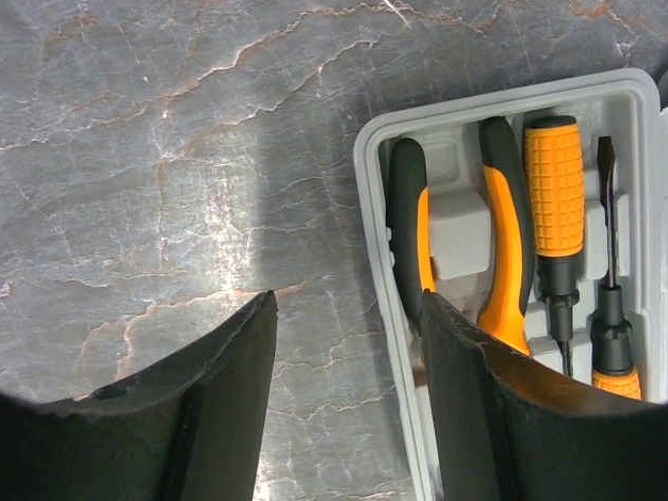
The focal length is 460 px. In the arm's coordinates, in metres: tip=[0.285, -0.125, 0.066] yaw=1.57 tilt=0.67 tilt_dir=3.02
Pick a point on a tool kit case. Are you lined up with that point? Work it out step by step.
Tool kit case: at (621, 107)
Where the gripper would land, going straight down: (336, 261)
Offset right in the image ≈ 0.112 m
Offset up in the image ≈ 0.066 m
Image right, in the arm's axes = (cos(yaw), sin(yaw)) = (cos(1.57), sin(1.57)) = (0.001, 1.000)
Image up, in the arm's axes = (-sin(yaw), cos(yaw)) = (-1.000, 0.001)
Move = offset right × image right + offset up × image up = 0.112 × (0.001, 1.000) + 0.066 × (-1.000, 0.001) = (-0.066, 0.112) m
Target = tip + move = (0.285, -0.125) + (-0.066, 0.112) = (0.219, -0.013) m
Distance to move = √((-0.066)² + 0.112²) = 0.130 m
Lined up (within 0.02 m)? 0.130 ≥ 0.02, so no
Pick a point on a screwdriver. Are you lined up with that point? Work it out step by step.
Screwdriver: at (552, 132)
Where the gripper would land, going straight down: (336, 261)
Offset right in the image ≈ 0.081 m
Offset up in the image ≈ 0.056 m
Image right, in the arm's axes = (cos(yaw), sin(yaw)) = (cos(1.57), sin(1.57)) = (0.001, 1.000)
Image up, in the arm's axes = (-sin(yaw), cos(yaw)) = (-1.000, 0.001)
Move = offset right × image right + offset up × image up = 0.081 × (0.001, 1.000) + 0.056 × (-1.000, 0.001) = (-0.056, 0.081) m
Target = tip + move = (0.285, -0.125) + (-0.056, 0.081) = (0.229, -0.044) m
Distance to move = √((-0.056)² + 0.081²) = 0.098 m
Lined up (within 0.02 m)? 0.098 ≥ 0.02, so no
